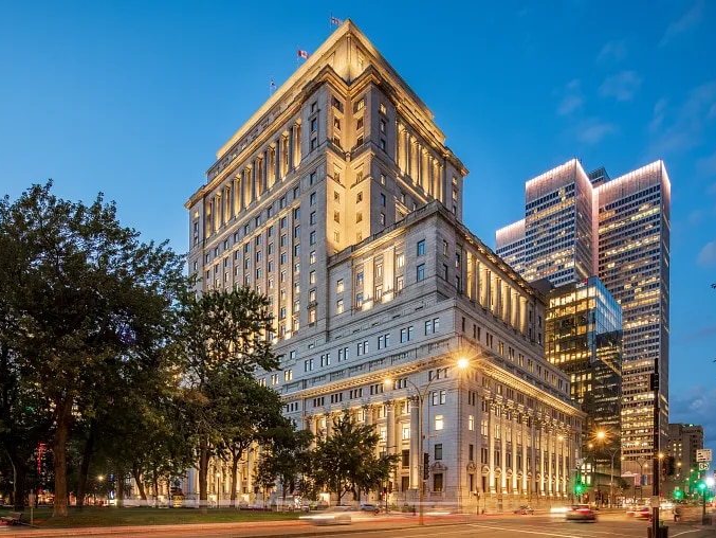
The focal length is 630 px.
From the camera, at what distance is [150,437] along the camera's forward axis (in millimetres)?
40131

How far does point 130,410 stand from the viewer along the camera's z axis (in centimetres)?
3946

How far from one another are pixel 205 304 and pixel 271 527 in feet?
69.7

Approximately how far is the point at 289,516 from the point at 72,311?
24062mm

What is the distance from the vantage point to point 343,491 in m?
71.6

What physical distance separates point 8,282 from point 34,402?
12.8 meters

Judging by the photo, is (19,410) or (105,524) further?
(19,410)

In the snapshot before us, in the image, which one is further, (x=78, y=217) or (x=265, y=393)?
(x=265, y=393)

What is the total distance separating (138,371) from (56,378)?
18.0 feet

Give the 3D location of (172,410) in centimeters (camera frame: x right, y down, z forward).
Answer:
(-1241, 946, 4174)

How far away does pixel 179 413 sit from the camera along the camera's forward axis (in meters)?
41.9

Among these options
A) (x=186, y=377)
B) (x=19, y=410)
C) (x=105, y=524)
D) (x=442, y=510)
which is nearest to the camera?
(x=105, y=524)

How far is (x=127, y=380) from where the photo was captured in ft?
125

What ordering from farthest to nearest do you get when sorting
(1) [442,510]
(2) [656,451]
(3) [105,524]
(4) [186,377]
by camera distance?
(1) [442,510] → (4) [186,377] → (3) [105,524] → (2) [656,451]

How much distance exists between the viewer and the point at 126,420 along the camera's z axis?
4188 cm

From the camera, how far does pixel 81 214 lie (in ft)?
122

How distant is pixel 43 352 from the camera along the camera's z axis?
33137 mm

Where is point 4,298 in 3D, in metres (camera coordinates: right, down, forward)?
(-19.39, 1.60, 34.03)

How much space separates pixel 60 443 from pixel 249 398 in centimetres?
2059

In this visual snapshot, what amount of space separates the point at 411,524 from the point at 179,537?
17766 millimetres

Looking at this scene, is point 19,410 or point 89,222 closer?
point 89,222

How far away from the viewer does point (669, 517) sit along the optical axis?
7625 cm

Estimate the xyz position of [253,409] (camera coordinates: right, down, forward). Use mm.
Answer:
(-9501, 12702, 56571)
